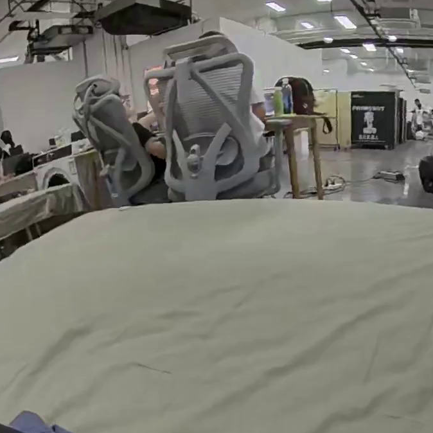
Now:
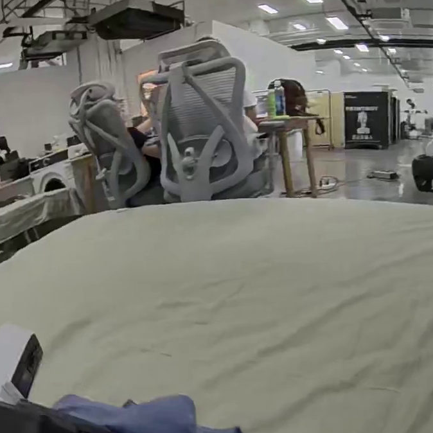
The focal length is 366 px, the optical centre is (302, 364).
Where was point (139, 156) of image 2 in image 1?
[143, 153]
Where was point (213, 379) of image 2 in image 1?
[216, 401]
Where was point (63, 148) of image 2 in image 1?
[67, 143]
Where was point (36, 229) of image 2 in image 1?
[38, 225]
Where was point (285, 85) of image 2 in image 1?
[293, 83]
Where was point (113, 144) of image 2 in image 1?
[117, 140]
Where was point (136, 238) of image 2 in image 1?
[138, 238]
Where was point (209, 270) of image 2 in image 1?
[214, 276]
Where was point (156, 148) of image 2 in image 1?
[160, 145]
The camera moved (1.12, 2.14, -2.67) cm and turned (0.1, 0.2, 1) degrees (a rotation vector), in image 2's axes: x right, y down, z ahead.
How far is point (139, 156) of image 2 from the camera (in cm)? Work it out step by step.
Match in image 1: (143, 153)
Lens distortion: too large to triangulate
Estimated depth: about 165.6 cm
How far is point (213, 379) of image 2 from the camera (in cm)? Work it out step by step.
Match in image 1: (216, 401)
Lens distortion: small
Without the rotation = (216, 401) rotated by (-0.1, -0.2, -1) degrees = (215, 403)
Shift in y = 403 - 379 = 24 px
Pixels from centre = 403 - 364 = 39 px
Depth = (focal length * move down - pixels from centre * move ahead) / shift = (366 * 2.14 - 39 * (-2.67)) / 24 = (783.24 - (-104.13)) / 24 = 887.37 / 24 = 37.0 cm
